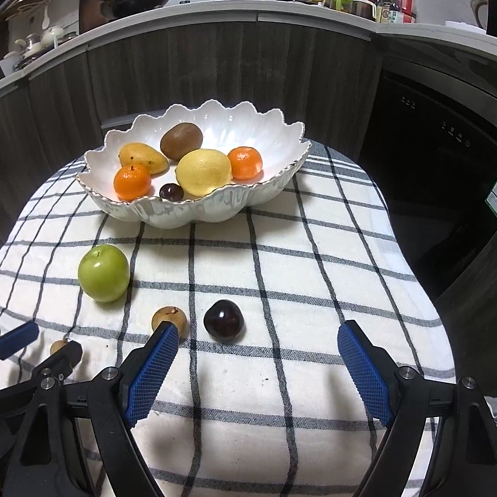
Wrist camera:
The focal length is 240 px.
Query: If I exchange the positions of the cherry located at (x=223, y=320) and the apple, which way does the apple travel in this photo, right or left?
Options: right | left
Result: right
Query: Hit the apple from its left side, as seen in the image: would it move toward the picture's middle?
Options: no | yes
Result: yes
